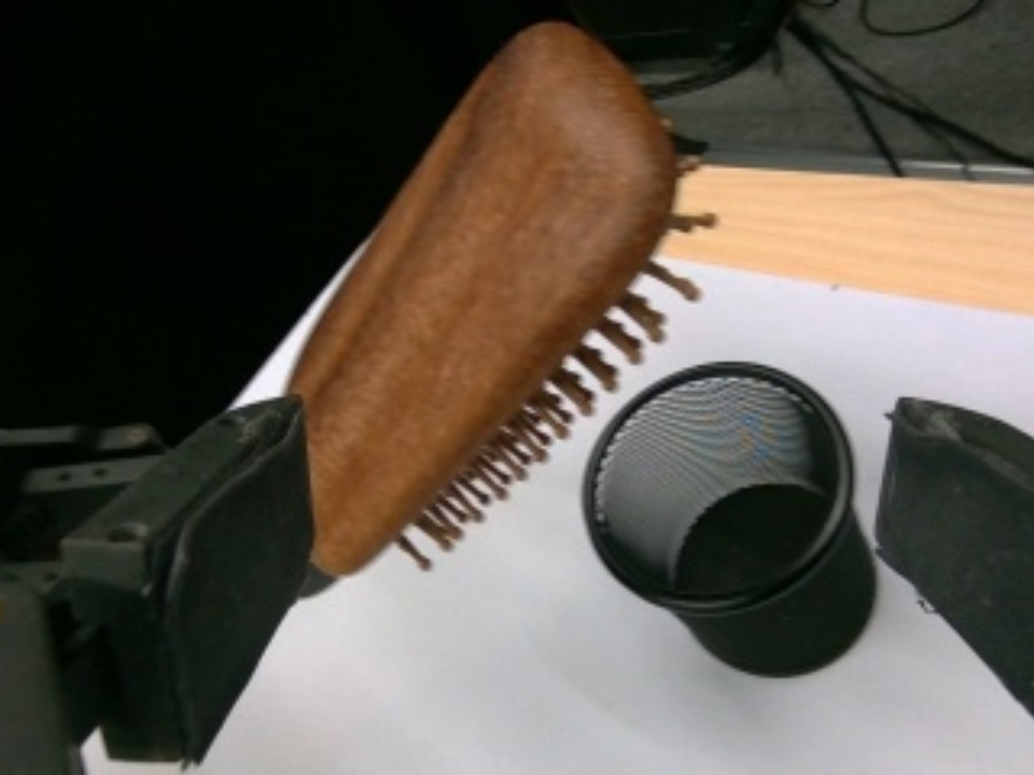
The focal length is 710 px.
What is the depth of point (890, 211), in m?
0.403
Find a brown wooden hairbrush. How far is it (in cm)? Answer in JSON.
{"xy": [505, 253], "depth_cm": 12.7}
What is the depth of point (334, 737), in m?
0.358
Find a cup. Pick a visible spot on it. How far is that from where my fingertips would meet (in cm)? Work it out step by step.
Where the fingertips would meet: at (587, 427), depth: about 11.2 cm
Cup: at (722, 518), depth: about 31.8 cm
Forward = object depth - fingertip depth = 31.8 - 11.2 = 20.6 cm
Right of the fingertips: about 7.7 cm
Down from the fingertips: about 5.3 cm
Straight-line distance = sqrt(forward^2 + right^2 + down^2) = sqrt(20.6^2 + 7.7^2 + 5.3^2) = 22.6 cm
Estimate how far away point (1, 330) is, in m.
1.029
